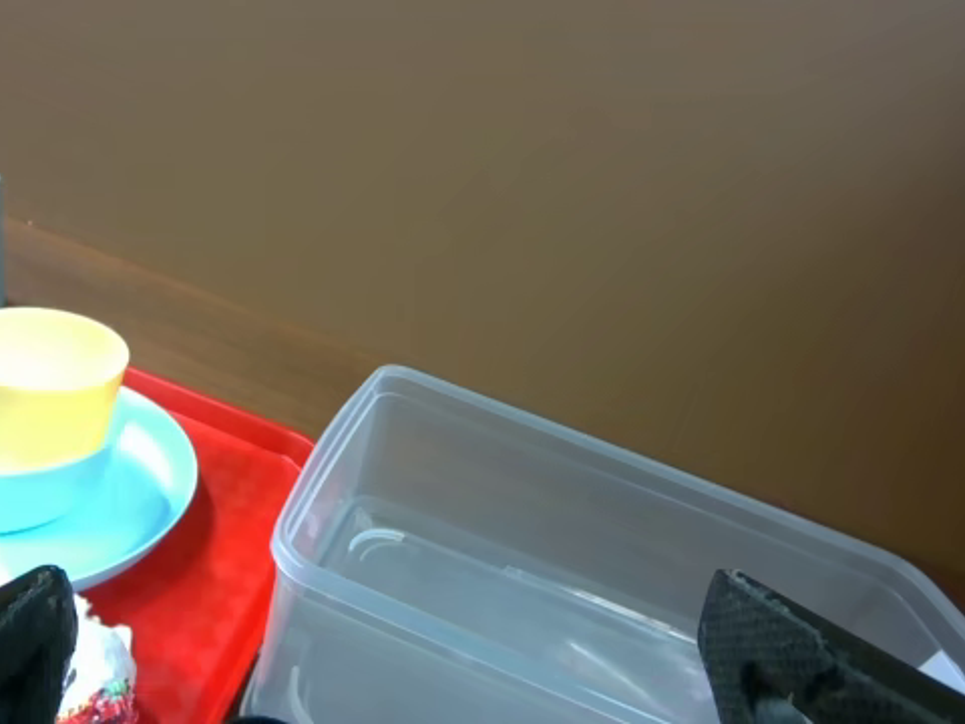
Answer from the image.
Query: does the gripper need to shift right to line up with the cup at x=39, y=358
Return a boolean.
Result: false
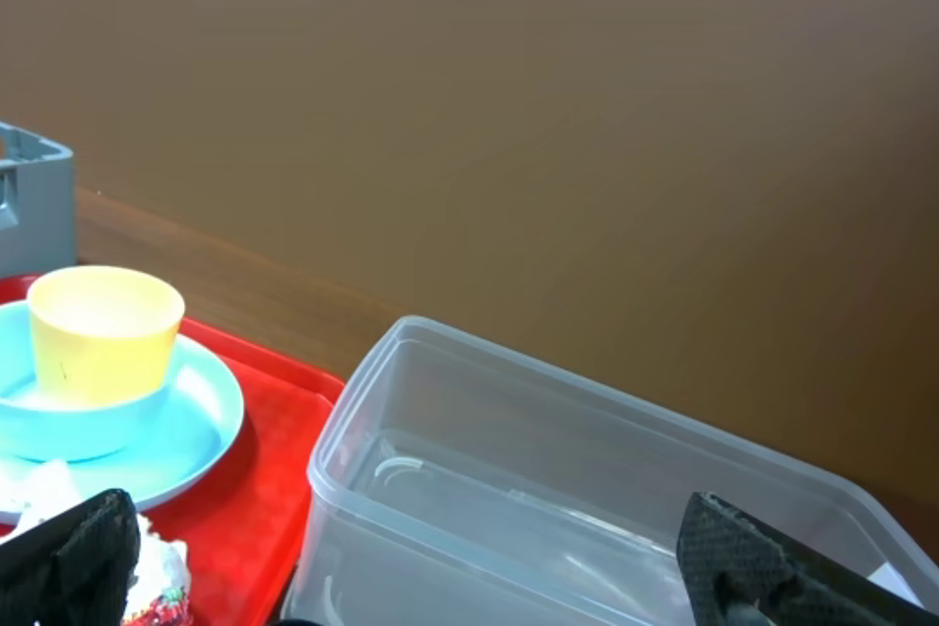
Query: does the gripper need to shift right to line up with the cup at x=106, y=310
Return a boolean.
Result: false
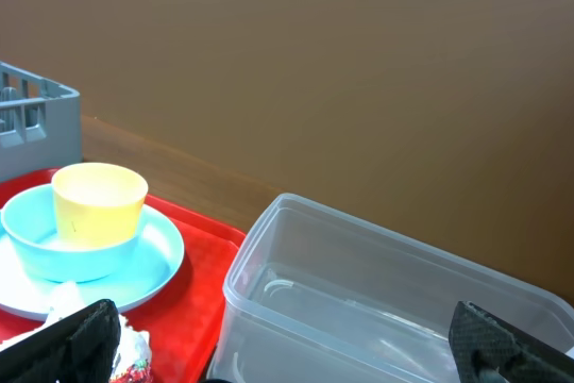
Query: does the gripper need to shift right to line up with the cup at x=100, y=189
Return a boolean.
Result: false
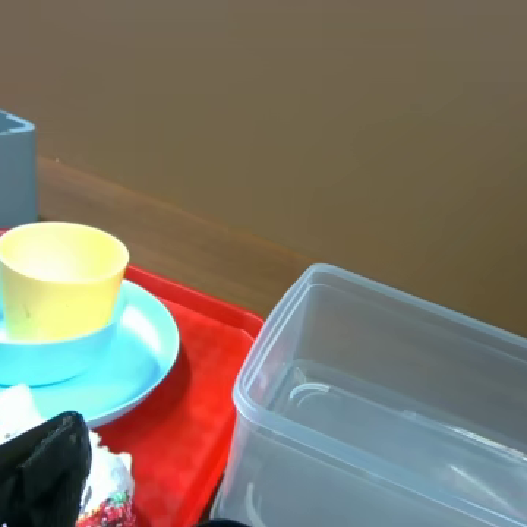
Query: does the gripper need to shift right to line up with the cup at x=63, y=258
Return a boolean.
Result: false
